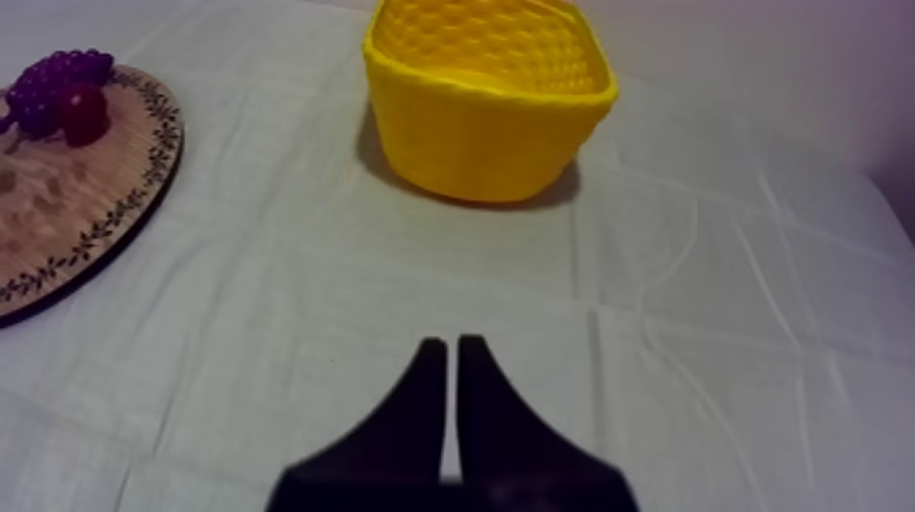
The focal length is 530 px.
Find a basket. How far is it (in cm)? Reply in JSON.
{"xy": [484, 121], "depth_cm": 32.5}
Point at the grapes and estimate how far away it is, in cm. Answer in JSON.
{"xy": [56, 76], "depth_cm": 32.5}
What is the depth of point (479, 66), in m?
0.51
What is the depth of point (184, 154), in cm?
36.3
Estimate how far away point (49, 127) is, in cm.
33.1
